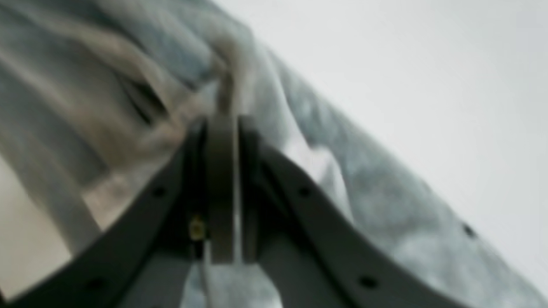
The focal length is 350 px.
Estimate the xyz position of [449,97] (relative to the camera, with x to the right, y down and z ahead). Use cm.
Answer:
(10.4, -3.4, 22.4)

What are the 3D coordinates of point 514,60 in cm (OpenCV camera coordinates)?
(14.2, -5.6, 22.7)

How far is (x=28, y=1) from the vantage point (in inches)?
7.69

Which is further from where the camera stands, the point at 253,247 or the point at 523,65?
the point at 523,65

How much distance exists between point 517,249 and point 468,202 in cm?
3.4

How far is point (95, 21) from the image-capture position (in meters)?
0.19

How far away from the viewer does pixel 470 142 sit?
0.715ft

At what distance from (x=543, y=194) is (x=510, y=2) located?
11.9 centimetres

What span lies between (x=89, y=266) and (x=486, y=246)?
202 mm

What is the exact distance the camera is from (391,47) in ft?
0.77

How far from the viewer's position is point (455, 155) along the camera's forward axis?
0.22 metres

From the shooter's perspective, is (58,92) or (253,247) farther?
(58,92)

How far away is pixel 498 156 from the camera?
21.6 centimetres

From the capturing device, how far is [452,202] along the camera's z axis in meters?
0.21

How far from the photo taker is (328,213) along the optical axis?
7.8 centimetres

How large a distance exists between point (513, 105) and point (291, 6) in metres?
0.15

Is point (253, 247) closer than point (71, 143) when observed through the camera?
Yes

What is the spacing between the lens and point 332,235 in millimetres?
71

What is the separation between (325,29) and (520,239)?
167 millimetres

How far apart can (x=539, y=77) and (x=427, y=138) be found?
0.242 feet

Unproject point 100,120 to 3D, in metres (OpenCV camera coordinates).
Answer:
(-0.098, -0.019, 0.185)
